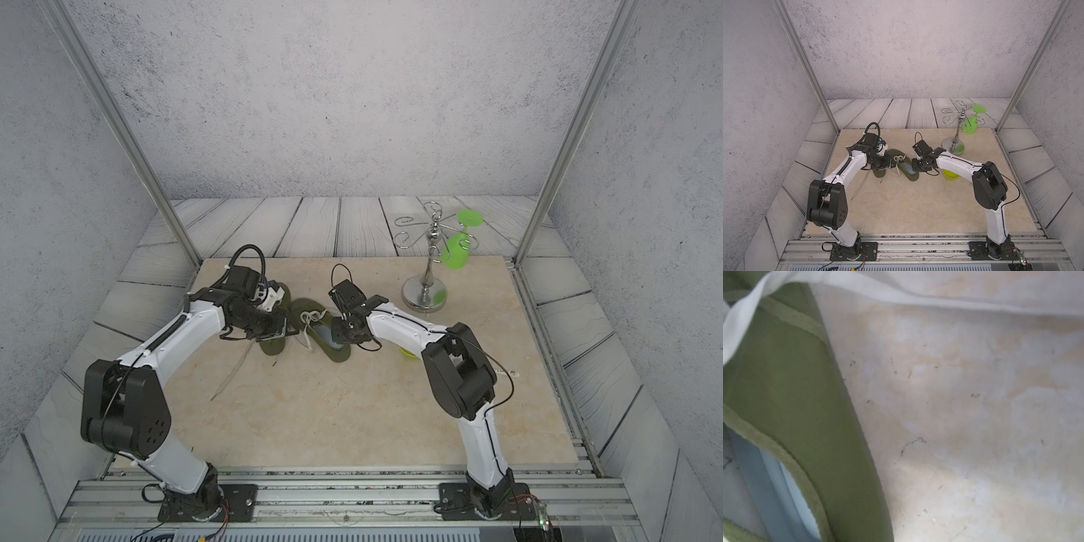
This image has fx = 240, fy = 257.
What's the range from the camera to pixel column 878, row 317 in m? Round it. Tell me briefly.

0.15 m, roughly.

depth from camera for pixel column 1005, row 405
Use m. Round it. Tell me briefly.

Estimated at 0.15 m.

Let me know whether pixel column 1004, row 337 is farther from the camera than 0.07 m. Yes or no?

yes

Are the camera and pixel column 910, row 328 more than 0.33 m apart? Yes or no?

no

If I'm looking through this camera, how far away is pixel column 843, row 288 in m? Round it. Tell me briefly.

About 0.15 m from the camera.

